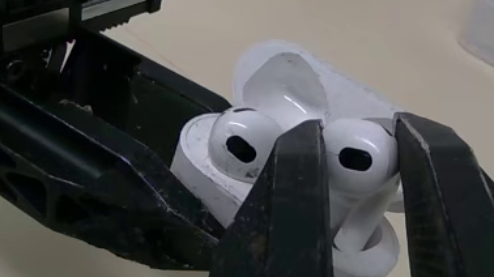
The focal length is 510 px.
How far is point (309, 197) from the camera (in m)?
0.070
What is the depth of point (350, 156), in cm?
9.3
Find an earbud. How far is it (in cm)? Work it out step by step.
Pixel: (242, 139)
Opposite edges: (223, 173), (256, 111)
Apparent size = sqrt((256 - 223)^2 + (173 - 111)^2) = 70 px
Actual size: about 1.4 cm
Distance = focal length * actual size / apparent size = 510 * 1.4 / 70 = 10.2 cm
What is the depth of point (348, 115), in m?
0.111
